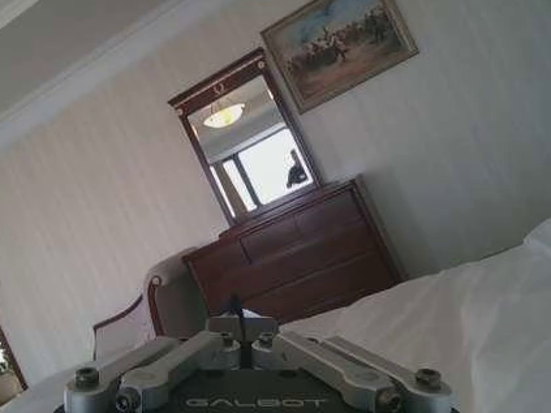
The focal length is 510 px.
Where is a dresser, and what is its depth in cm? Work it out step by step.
Position in the image: (311, 256)
Opposite edges: (205, 299), (375, 228)
Apparent span = √((375 − 205)² + (299 − 228)²) = 184 px
Actual span ≈ 112.8 cm
Depth = focal length × actual span ÷ apparent span = 510 × 112.8 ÷ 184 = 312.7 cm
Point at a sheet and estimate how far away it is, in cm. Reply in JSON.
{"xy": [534, 347], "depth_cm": 71.9}
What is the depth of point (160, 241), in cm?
381.5
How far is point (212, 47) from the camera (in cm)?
350.2
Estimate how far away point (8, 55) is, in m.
3.181
